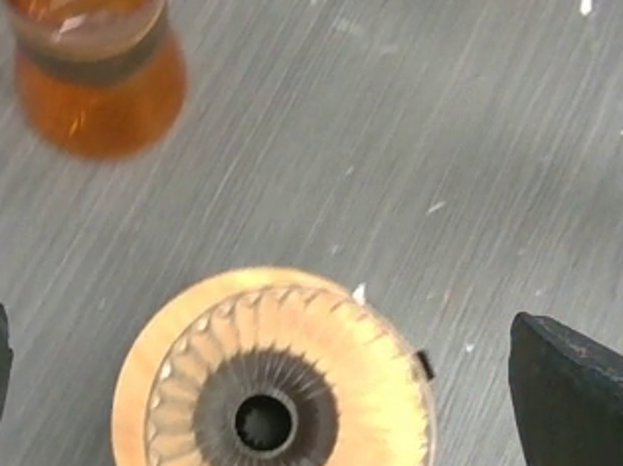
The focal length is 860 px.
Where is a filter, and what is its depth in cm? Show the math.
Location: (273, 405)
Edges: (113, 427), (432, 427)
Apparent size = 432 - 113 = 319 px
Physical size: about 12.3 cm
Depth = focal length * physical size / apparent size = 860 * 12.3 / 319 = 33.2 cm
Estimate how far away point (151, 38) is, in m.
0.367
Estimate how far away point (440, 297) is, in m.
0.450
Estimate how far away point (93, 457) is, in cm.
41.0
